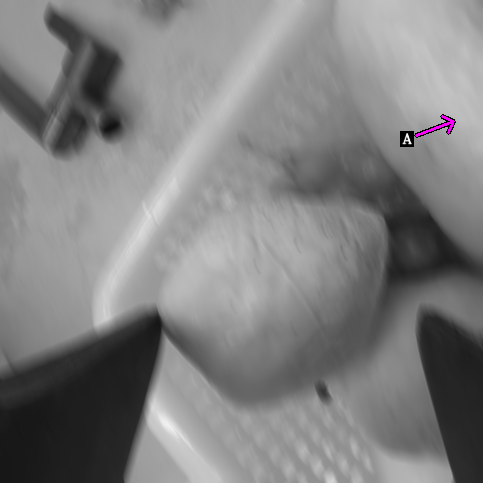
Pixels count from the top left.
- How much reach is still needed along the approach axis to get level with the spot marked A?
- Roughly 0.030 metres
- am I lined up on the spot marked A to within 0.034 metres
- No
